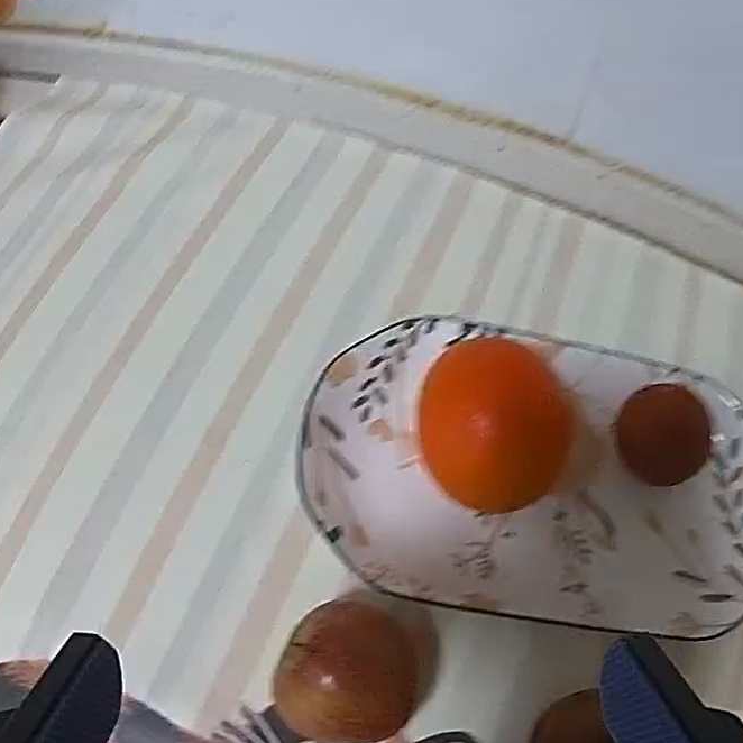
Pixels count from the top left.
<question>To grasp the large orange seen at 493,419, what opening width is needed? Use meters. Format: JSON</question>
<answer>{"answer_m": 0.073}</answer>
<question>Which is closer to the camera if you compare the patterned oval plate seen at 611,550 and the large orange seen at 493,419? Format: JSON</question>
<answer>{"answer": "large orange"}</answer>
